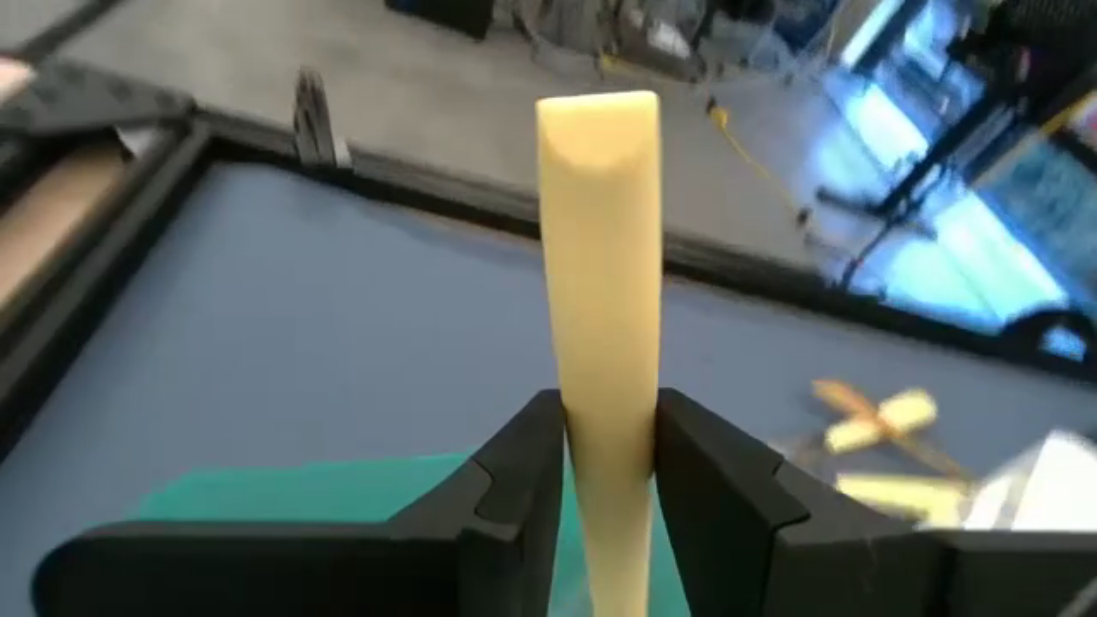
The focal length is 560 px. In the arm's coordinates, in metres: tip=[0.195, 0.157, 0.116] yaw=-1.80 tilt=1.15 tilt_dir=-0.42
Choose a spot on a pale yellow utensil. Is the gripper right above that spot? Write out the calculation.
Pale yellow utensil: pixel (599, 273)
Spot straight below the gripper: (605, 412)
Offset right in the picture ≈ -0.016 m
Offset up in the picture ≈ 0.001 m
Picture right, in the arm's axes = (cos(yaw), sin(yaw)) = (cos(-1.80), sin(-1.80)) = (-0.227, -0.974)
Picture up, in the arm's axes = (-sin(yaw), cos(yaw)) = (0.974, -0.227)
Move = offset right * picture right + offset up * picture up = -0.016 * (-0.227, -0.974) + 0.001 * (0.974, -0.227) = (0.005, 0.015) m
New position = tip + move = (0.195, 0.157) + (0.005, 0.015) = (0.200, 0.172) m
Distance to move = sqrt(0.005^2 + 0.015^2) = 0.016 m
Lined up (within 0.02 m)? 0.016 < 0.02, so yes
